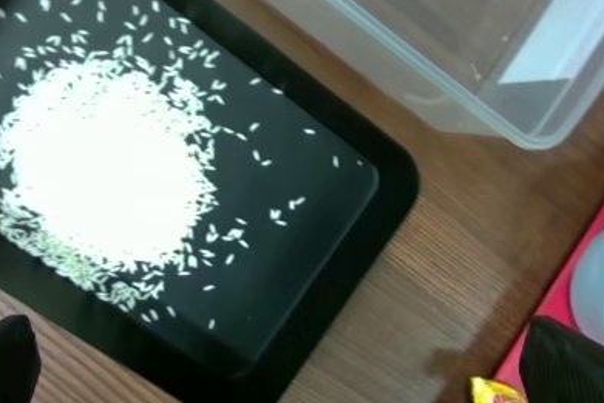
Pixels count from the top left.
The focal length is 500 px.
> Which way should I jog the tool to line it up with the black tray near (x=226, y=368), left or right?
left
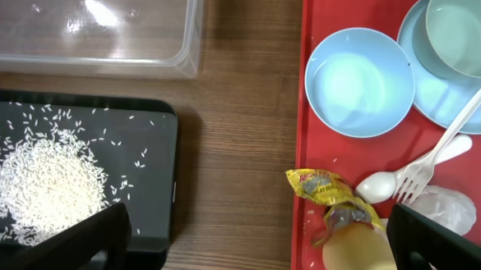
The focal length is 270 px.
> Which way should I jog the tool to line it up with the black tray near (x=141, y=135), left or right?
left
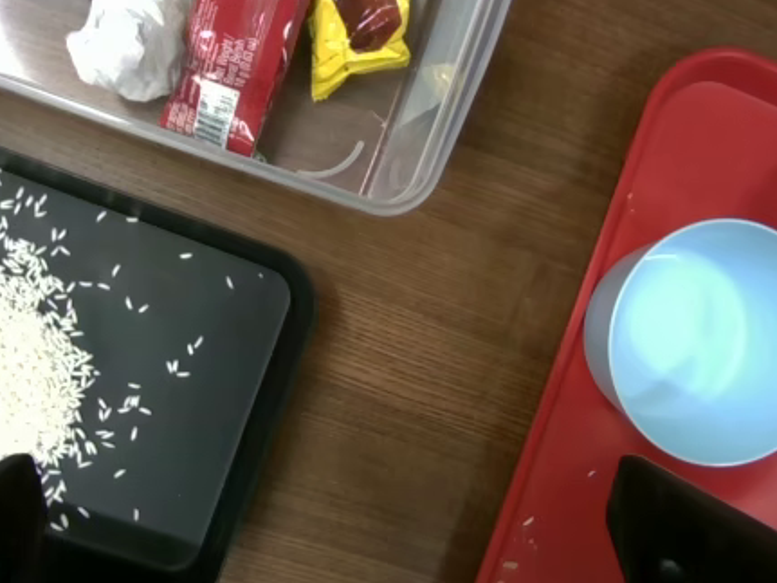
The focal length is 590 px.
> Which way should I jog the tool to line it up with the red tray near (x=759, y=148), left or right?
right
